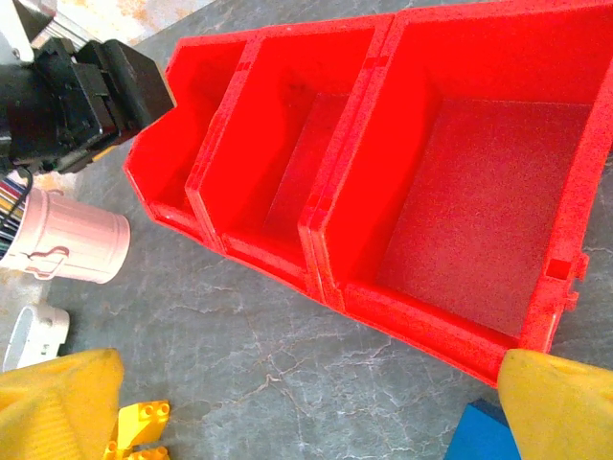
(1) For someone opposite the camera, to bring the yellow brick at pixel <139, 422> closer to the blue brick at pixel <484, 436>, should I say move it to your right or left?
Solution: Left
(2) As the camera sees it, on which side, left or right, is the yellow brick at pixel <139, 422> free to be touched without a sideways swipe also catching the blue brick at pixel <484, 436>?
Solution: Left
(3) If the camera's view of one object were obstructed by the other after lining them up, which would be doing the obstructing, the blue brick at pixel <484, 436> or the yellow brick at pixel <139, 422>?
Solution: The blue brick
